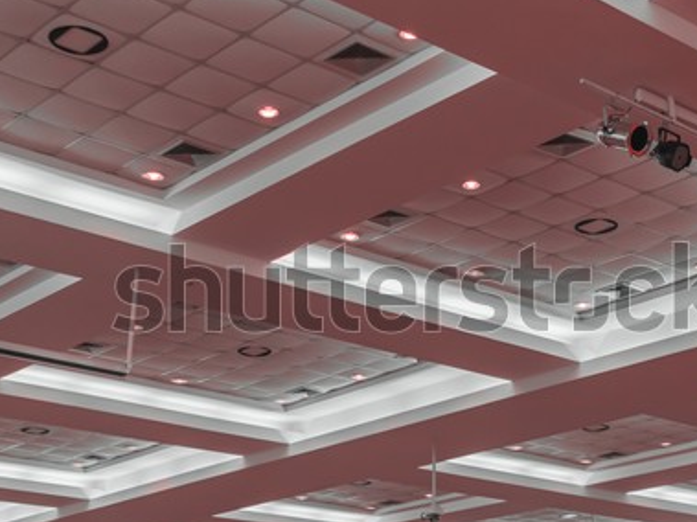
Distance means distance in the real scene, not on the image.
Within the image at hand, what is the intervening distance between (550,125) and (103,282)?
12.9 feet

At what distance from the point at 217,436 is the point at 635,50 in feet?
28.9

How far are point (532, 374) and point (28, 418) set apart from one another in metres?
5.29

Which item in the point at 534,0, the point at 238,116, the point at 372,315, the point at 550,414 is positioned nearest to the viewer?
the point at 534,0

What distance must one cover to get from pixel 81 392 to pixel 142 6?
6845 millimetres

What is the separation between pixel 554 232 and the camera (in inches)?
393

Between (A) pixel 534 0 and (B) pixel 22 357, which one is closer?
(A) pixel 534 0

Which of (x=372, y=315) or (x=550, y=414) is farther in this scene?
(x=550, y=414)

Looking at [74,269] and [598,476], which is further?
[598,476]

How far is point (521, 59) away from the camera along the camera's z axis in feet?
21.9

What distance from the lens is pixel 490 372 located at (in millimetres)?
11998

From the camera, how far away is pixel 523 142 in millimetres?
7787

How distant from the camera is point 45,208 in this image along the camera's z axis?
8.82 metres

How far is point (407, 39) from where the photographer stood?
735cm

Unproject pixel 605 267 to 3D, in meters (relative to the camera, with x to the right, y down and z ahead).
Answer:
(2.22, 0.05, 10.73)

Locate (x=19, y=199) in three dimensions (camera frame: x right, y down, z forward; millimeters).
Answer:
(-2236, -416, 8707)

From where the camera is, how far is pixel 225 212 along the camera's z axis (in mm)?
8941

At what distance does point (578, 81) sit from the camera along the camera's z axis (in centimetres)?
688

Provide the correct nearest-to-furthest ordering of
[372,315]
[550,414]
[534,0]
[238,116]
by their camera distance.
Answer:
[534,0], [238,116], [372,315], [550,414]

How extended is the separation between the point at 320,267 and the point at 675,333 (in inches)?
131

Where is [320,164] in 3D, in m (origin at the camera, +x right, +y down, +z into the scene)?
(-0.18, -0.62, 8.15)

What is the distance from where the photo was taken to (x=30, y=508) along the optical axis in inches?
747

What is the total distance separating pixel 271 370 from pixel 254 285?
366 cm
